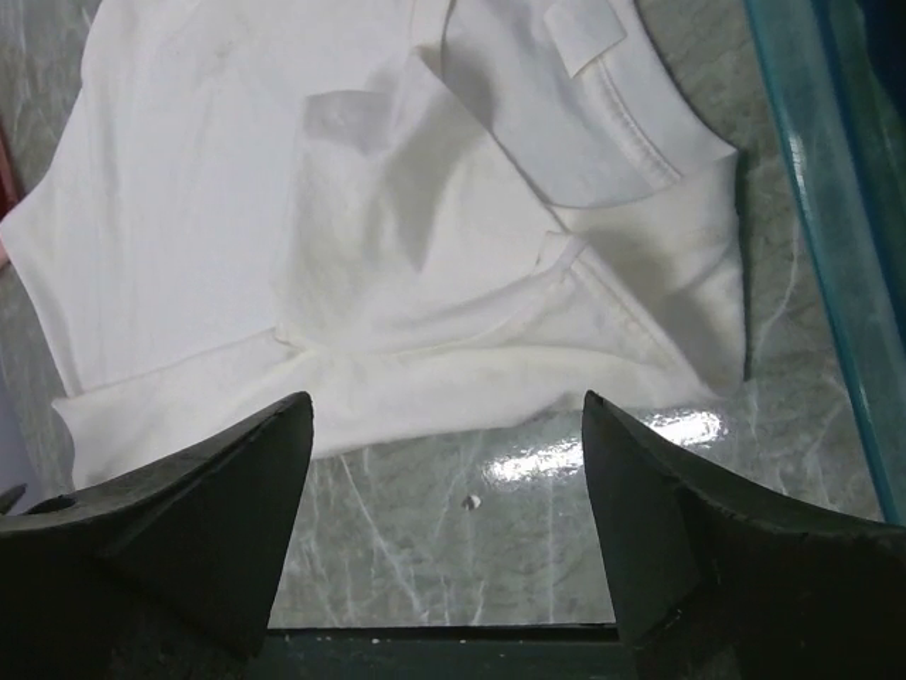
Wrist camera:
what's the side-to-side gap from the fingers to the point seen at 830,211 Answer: Roughly 134 mm right for the point seen at 830,211.
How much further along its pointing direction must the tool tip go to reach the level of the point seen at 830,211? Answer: 78 mm along the approach axis.
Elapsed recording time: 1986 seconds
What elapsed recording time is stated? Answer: The stated elapsed recording time is 1986 seconds.
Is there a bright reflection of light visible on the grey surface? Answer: Yes, a bright reflection is visible on the grey surface.
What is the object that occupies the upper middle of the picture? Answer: It is a white fabric garment that is partly folded over.
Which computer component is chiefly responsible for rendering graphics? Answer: The graphics processing unit
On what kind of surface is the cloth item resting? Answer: It is resting on a glossy, grey, marble-patterned surface.
